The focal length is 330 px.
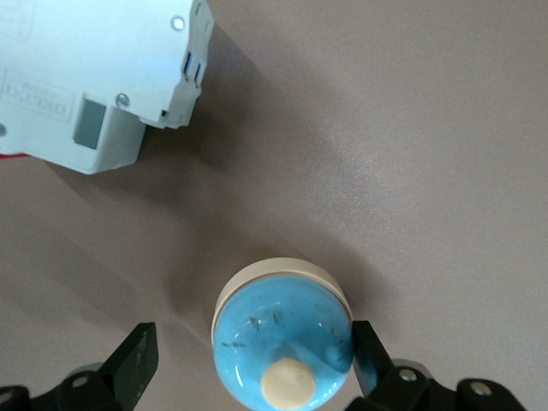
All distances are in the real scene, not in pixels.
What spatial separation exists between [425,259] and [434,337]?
4.2cm

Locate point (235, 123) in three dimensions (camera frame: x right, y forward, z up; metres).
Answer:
(-0.017, 0.136, 0.034)

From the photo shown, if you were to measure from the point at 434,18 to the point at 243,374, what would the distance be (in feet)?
0.511

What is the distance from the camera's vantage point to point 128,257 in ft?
0.481

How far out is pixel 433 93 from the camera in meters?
0.136

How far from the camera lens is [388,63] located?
0.435ft

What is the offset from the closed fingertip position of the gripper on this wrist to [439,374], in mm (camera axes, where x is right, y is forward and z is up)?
(94, 2, -25)

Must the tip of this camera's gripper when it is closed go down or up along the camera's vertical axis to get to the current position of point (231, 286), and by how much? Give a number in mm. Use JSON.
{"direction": "up", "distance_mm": 25}

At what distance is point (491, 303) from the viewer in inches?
6.22

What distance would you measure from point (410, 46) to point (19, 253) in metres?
0.187

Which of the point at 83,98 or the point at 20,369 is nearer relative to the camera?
the point at 83,98

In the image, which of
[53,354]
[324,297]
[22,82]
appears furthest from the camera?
[53,354]

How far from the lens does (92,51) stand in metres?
0.097

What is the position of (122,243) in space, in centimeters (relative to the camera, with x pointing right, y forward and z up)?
(-6.7, 14.5, -1.6)

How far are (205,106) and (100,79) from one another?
4.3 cm

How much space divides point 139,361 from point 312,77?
13.2 cm

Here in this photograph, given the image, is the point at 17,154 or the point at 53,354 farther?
the point at 53,354

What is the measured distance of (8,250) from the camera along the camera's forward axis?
144 millimetres

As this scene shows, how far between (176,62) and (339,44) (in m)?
0.067

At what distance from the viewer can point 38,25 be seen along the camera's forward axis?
0.309 ft

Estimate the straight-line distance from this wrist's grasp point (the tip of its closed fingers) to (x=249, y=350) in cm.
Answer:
4.4

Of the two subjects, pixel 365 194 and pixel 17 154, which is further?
pixel 365 194

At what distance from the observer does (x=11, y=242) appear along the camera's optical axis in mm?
143

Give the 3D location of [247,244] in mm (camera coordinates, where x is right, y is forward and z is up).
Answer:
(-12, 148, -17)

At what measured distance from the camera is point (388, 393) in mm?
95

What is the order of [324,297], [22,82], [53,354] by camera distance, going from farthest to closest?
1. [53,354]
2. [324,297]
3. [22,82]

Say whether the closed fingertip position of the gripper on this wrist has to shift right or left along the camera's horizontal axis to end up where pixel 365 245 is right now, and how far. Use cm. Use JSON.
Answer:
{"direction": "right", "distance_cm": 5.1}
